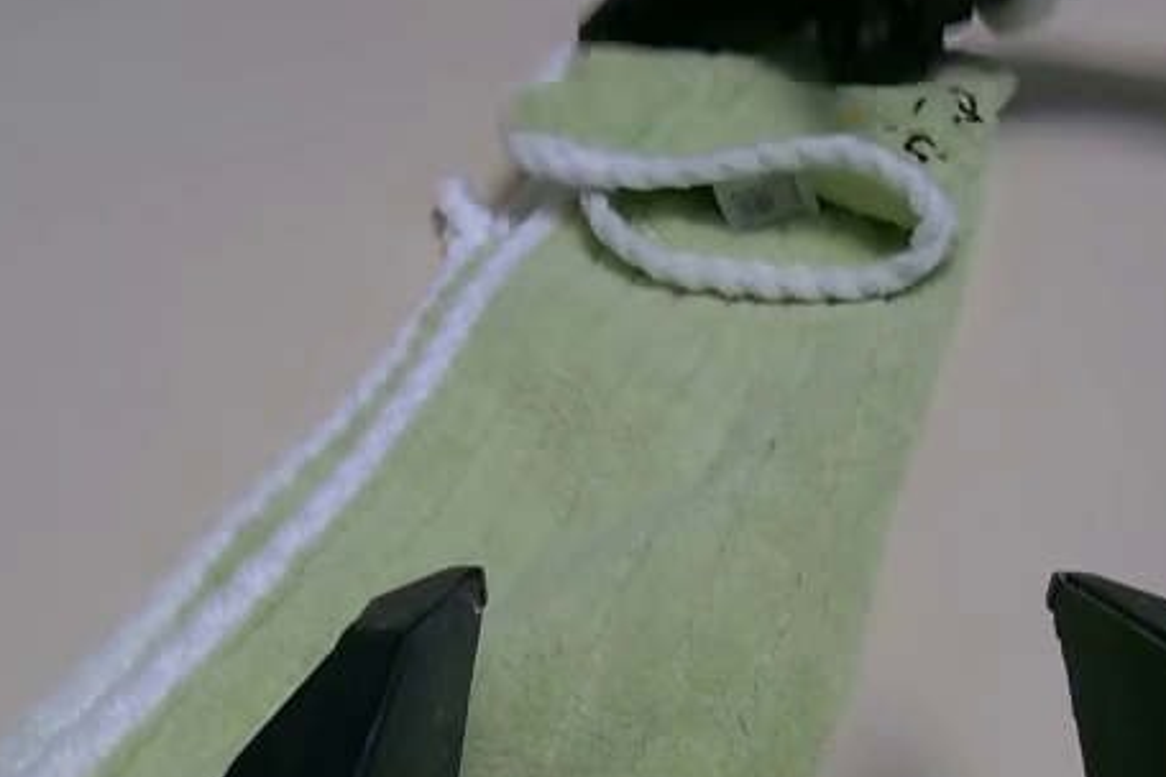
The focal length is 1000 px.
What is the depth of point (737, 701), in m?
0.17
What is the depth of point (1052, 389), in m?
0.23
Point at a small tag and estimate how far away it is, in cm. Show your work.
Position in the image: (758, 200)
Opposite edges: (722, 209), (812, 194)
Size in pixels = sqrt((812 - 722)^2 + (209 - 194)^2) = 91 px
Real size: about 2.4 cm
Depth = focal length * real size / size in pixels = 1000 * 2.4 / 91 = 26.4 cm
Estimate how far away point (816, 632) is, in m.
0.18
